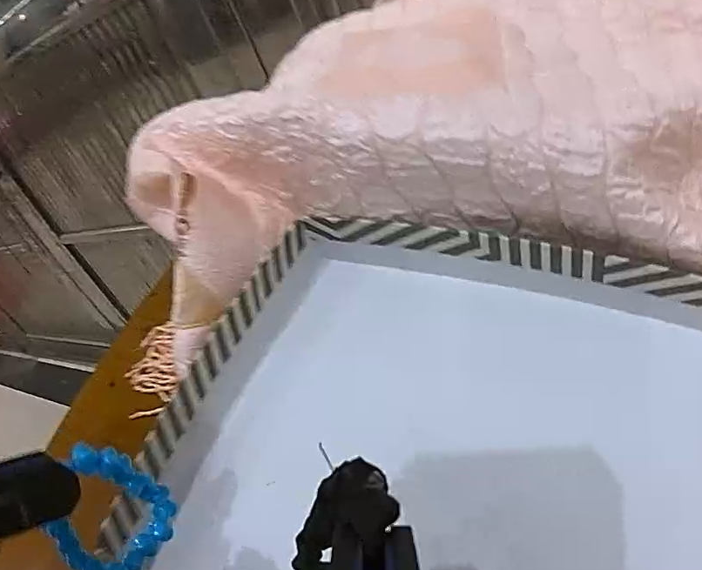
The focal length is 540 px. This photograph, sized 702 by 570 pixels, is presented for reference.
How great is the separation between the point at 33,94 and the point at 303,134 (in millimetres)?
798

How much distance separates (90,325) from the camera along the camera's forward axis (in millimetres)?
1471

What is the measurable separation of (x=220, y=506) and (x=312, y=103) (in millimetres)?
219

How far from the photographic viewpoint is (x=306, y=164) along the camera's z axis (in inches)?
11.91

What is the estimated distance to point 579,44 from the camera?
0.914ft

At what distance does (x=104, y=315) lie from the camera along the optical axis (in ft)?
4.52

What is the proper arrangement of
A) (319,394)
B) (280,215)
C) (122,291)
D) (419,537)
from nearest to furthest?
1. (419,537)
2. (319,394)
3. (280,215)
4. (122,291)

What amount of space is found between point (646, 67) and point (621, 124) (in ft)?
0.22

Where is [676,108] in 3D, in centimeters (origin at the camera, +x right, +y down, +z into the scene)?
(15.4, -9.5, 21.7)

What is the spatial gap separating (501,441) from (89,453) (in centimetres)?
17.4

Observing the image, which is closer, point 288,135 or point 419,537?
point 419,537

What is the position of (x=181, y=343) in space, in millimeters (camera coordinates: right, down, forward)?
(-102, 33, 311)

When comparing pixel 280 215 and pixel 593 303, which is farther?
pixel 280 215

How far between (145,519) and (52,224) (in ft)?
3.57

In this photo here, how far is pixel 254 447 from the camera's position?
0.27 meters

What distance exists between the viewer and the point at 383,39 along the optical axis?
11.76 inches

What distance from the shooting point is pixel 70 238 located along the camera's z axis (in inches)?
44.43

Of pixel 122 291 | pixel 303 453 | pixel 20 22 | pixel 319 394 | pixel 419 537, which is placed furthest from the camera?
pixel 122 291

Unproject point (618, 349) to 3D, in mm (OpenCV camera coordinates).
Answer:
(133, 27, 241)

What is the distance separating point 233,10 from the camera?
1.907 ft

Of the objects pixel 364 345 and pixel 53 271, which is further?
pixel 53 271

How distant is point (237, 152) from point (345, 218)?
8.2 centimetres

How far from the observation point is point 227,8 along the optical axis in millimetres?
580
